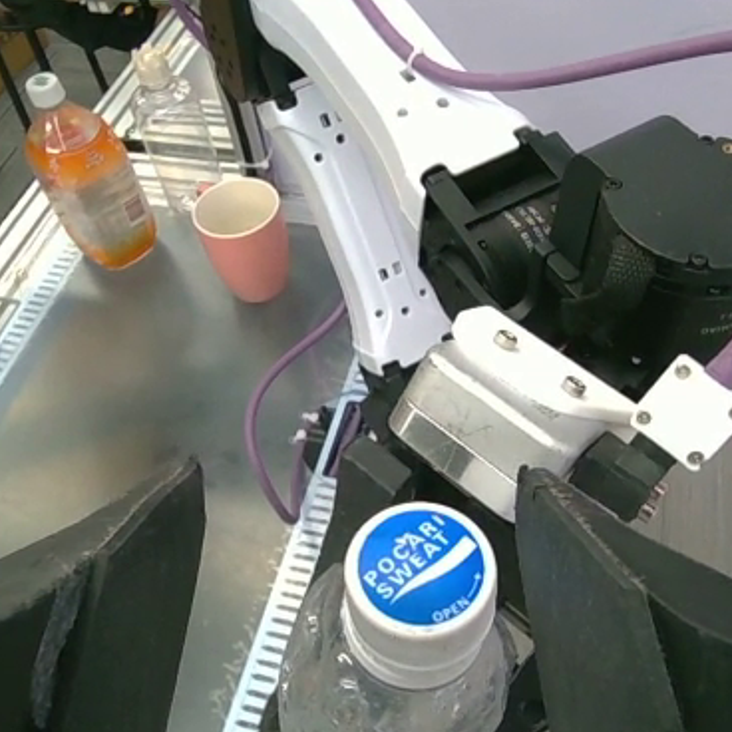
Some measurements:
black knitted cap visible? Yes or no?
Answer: no
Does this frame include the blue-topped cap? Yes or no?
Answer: yes
